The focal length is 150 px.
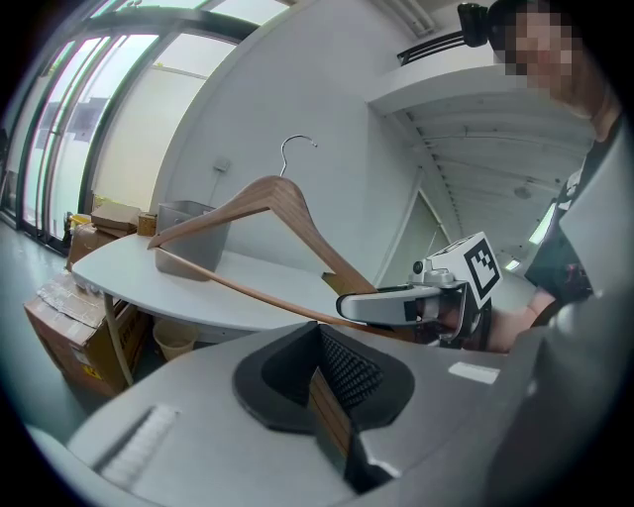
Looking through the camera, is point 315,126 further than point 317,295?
Yes

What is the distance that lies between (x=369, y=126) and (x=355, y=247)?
49.41 inches

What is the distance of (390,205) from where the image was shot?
167.5 centimetres

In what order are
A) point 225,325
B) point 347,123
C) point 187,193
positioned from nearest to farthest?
point 225,325 < point 187,193 < point 347,123

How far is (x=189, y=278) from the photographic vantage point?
44.7 centimetres

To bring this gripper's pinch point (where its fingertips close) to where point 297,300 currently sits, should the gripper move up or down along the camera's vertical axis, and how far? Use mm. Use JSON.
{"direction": "down", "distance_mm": 171}

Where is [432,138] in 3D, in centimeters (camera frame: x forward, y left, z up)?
(130.8, -141.8, 141.5)

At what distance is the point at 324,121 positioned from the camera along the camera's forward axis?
970 mm

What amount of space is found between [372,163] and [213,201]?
56.87 inches

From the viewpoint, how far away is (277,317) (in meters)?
0.497

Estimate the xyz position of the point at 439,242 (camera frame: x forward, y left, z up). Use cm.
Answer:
(336.4, -325.5, 26.5)

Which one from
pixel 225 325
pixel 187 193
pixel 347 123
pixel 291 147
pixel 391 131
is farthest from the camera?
pixel 391 131

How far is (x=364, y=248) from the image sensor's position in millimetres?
1657

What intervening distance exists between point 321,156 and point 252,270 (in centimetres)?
99.0

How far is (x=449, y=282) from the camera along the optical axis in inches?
4.76

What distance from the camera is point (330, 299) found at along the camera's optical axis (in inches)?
31.97

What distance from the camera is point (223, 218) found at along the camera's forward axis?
0.574 feet

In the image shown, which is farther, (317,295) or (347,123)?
(347,123)

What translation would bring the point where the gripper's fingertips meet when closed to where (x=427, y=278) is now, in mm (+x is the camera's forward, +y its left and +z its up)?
(47, -125, 21)

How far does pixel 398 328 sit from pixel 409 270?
10.632 feet

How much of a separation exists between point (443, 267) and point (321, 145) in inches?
49.17

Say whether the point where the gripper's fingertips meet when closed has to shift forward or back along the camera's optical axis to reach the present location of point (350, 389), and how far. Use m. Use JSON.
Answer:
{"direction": "back", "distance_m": 0.045}

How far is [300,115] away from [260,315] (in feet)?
4.273

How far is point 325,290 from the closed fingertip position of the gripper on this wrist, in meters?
0.817

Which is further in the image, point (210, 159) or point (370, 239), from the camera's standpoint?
point (370, 239)

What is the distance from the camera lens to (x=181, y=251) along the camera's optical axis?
1.331 ft

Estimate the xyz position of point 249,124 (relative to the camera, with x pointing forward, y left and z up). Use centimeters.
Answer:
(75.7, 45.5, 84.7)
